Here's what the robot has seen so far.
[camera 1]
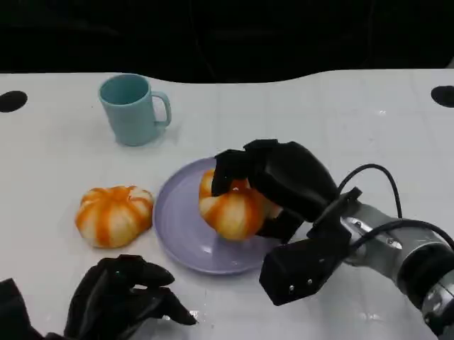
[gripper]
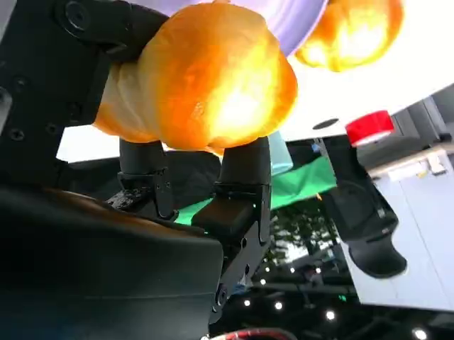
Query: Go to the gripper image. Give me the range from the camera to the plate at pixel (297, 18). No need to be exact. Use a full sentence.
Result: Looking through the camera, the plate at pixel (297, 18) is about 0.2 m away.
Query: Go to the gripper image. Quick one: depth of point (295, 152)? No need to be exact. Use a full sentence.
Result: The estimated depth of point (295, 152) from the camera is 1.0 m.
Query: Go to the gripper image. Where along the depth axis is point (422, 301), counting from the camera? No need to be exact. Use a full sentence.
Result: Point (422, 301) has a depth from the camera of 1.7 m.
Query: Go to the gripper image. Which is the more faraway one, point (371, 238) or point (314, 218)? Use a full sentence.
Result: Depth comparison of point (371, 238) and point (314, 218): the farther is point (314, 218).
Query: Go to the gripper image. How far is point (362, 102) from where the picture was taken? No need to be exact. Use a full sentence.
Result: Point (362, 102) is at a depth of 0.5 m.
